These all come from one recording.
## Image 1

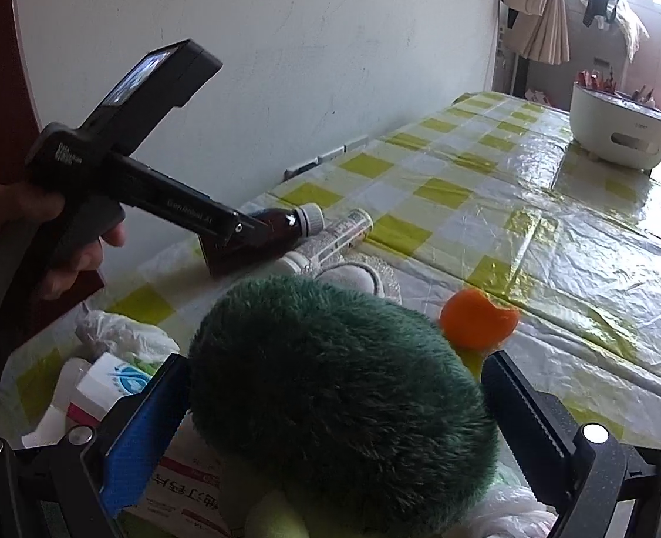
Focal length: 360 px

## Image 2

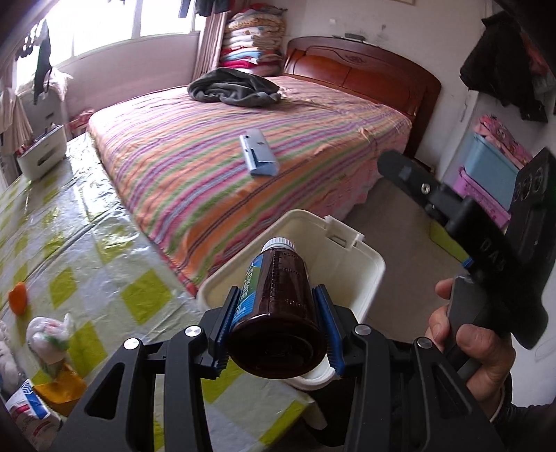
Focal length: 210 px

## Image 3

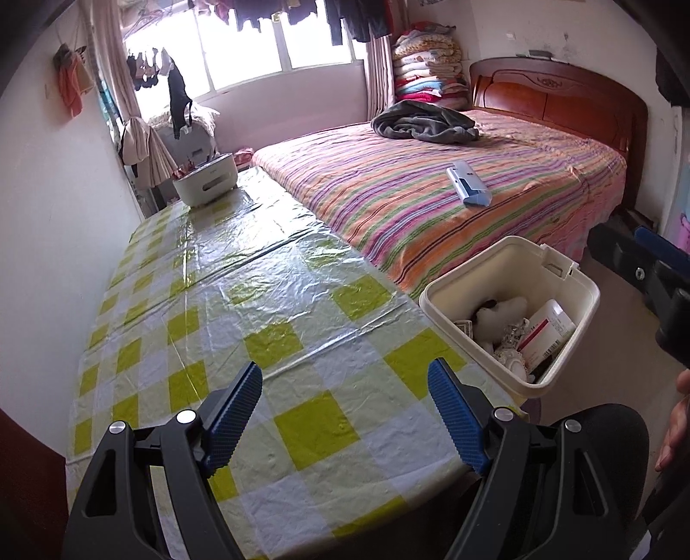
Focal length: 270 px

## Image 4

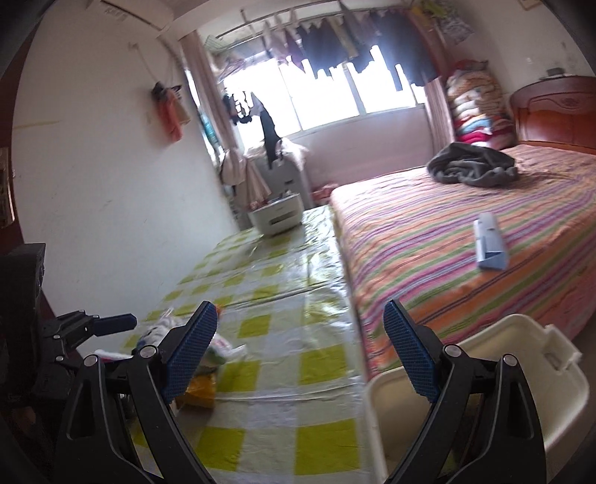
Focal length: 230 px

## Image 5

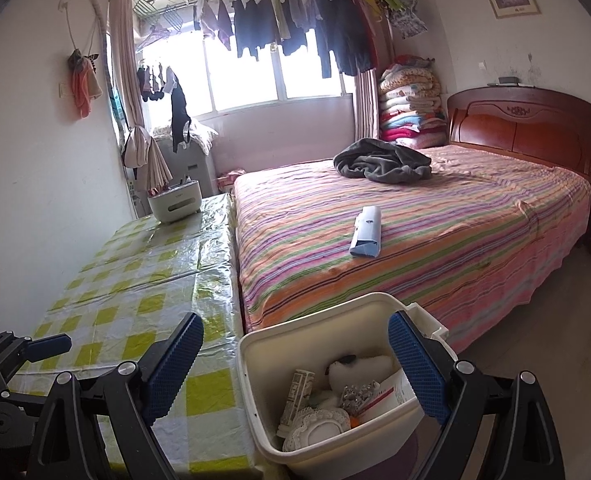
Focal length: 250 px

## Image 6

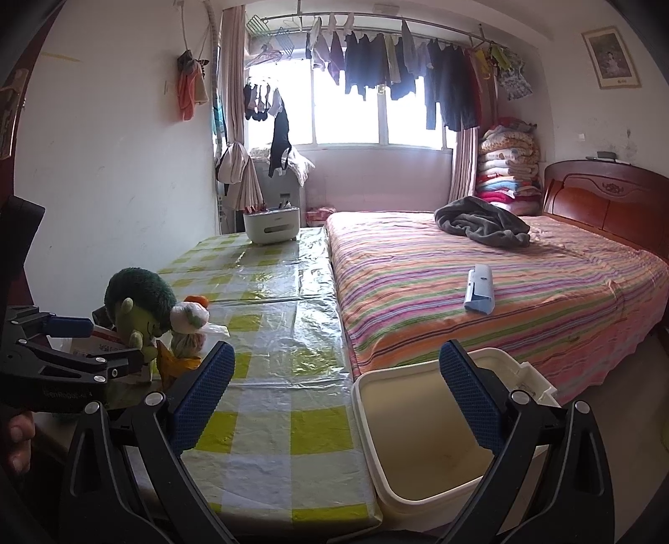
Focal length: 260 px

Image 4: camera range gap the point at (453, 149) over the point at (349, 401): 59 centimeters
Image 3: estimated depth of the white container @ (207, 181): 68 centimeters
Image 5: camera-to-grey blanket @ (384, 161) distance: 89 centimeters
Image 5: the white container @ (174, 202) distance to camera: 85 centimeters
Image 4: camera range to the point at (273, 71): 225 centimeters
